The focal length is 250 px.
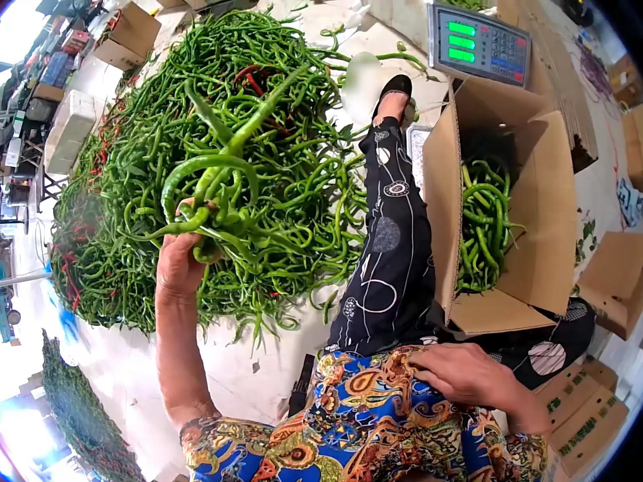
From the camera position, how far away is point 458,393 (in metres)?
0.221

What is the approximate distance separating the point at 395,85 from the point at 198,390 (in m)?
0.827

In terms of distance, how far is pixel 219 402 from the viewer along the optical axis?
833mm

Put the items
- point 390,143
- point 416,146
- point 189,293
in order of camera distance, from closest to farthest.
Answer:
point 189,293 → point 390,143 → point 416,146

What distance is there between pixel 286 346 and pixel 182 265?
58.0cm

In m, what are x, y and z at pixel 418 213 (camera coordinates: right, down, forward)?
(0.136, -0.038, 0.326)

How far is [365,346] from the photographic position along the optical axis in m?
0.386

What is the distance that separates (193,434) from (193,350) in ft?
0.434

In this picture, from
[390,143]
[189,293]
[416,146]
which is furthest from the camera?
[416,146]

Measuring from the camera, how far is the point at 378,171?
15.67 inches

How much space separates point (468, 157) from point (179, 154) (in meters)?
0.723

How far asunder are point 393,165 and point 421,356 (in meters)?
0.298

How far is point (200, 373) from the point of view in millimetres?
312

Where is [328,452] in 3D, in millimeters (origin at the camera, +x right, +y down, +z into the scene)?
(12, 232, 197)

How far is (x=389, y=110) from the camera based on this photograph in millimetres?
547

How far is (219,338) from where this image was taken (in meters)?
0.800

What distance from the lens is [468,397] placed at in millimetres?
214

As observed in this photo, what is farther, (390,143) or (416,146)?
(416,146)

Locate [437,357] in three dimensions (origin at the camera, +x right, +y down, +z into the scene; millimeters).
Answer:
(148, 144, 259)

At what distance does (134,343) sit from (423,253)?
127.7 cm

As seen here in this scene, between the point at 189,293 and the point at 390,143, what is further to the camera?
the point at 390,143

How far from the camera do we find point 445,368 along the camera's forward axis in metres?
0.241
